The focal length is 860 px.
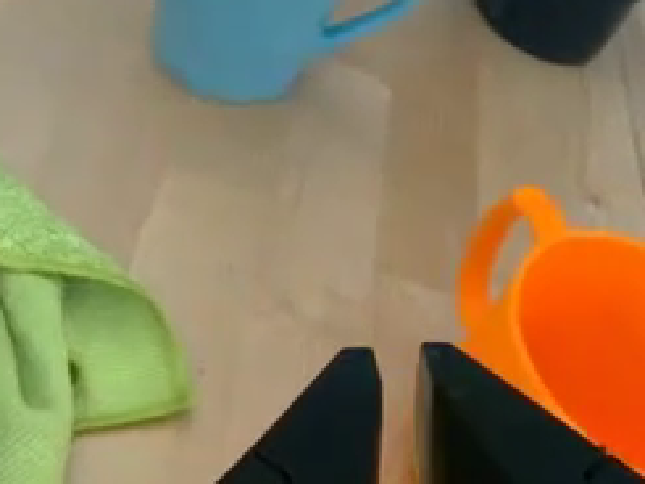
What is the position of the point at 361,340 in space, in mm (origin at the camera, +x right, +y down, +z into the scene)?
(15, 38, 330)

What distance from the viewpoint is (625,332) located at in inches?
11.17

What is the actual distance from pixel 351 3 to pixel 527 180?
5.66 inches

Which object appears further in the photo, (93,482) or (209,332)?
(209,332)

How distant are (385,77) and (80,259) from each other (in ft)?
0.707

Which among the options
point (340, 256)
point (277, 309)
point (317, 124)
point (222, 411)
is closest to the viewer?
point (222, 411)

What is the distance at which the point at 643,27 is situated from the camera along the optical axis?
567mm

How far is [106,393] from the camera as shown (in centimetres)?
27.6

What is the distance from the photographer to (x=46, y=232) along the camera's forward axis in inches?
11.17

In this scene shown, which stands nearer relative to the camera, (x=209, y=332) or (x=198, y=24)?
(x=209, y=332)

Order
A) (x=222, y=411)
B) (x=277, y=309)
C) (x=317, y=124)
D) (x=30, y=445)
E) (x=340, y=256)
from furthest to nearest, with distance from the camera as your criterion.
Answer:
1. (x=317, y=124)
2. (x=340, y=256)
3. (x=277, y=309)
4. (x=222, y=411)
5. (x=30, y=445)

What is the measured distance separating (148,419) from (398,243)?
0.457ft

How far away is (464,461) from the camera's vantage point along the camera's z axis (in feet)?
0.253

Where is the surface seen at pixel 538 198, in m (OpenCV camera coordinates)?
(0.073, -0.015, 0.290)

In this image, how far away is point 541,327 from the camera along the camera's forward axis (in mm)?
281

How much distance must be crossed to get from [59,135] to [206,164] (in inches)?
2.44

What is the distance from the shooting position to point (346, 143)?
0.399 m

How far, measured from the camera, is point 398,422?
31.2 cm

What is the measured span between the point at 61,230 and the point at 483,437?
237mm

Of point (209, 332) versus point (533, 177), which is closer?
point (209, 332)

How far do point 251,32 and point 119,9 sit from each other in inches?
3.53

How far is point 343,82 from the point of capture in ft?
1.405

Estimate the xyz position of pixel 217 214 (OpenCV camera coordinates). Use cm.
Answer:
(-4.3, -1.1, 34.7)
